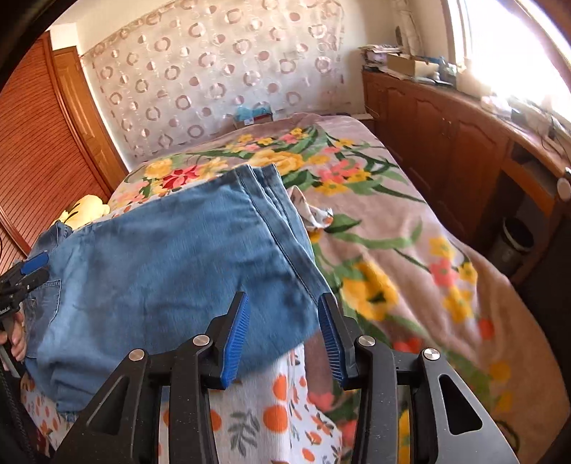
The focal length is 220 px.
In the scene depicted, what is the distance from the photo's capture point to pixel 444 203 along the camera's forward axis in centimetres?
101.9

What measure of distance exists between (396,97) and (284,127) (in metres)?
0.837

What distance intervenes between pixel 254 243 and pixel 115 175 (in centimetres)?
232.8

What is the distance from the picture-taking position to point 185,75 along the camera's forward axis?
1.393 m

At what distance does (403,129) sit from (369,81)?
1.938 ft

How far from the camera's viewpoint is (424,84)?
2.886 feet

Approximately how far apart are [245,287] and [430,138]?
4.333 ft

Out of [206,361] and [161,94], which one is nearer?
[206,361]

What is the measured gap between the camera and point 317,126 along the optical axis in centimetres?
111.1

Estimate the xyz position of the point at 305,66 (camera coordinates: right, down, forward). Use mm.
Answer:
(165, -1361, 1460)

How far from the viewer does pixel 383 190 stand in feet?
2.176

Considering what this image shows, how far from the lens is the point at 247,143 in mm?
1097

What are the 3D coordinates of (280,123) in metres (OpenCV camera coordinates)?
(-0.029, -0.631, 1.187)

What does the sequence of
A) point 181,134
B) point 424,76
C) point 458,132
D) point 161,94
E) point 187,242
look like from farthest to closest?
point 181,134, point 161,94, point 424,76, point 458,132, point 187,242

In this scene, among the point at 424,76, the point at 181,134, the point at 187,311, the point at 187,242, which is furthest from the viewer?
the point at 181,134

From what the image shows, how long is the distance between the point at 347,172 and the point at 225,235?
2.155ft

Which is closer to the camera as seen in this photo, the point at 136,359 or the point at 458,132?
the point at 136,359

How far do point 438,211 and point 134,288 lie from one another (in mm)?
1404

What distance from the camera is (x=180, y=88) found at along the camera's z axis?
146.8 cm

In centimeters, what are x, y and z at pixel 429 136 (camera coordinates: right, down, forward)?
(82.0, -55.9, 100.0)

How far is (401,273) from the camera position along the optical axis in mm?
446

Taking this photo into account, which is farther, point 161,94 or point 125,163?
point 125,163

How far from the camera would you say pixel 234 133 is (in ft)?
3.950
